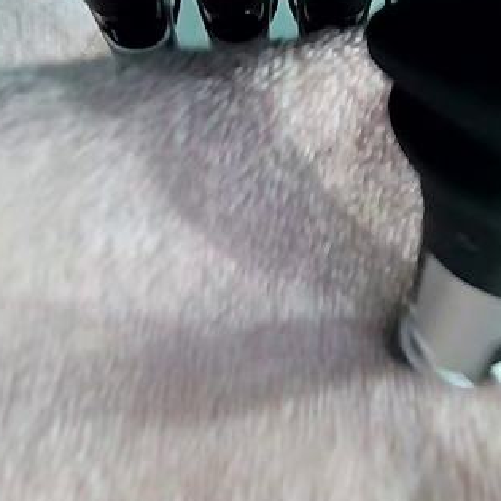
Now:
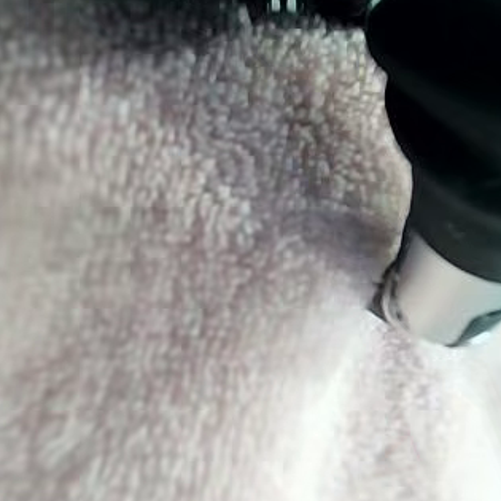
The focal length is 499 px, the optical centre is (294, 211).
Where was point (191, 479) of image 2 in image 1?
out of view
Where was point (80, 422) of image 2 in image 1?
out of view
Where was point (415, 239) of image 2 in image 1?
on the gripper
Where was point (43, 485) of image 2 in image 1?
out of view
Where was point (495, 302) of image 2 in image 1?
on the gripper
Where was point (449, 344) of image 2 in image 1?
on the gripper
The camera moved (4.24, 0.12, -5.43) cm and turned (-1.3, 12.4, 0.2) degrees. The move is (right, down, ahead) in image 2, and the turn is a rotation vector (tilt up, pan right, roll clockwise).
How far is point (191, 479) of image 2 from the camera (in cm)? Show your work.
Same point in image 1: out of view, so can't triangulate
Depth ≈ 12.2 cm
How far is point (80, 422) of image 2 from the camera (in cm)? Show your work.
Same point in image 1: out of view, so can't triangulate
Depth ≈ 12.2 cm
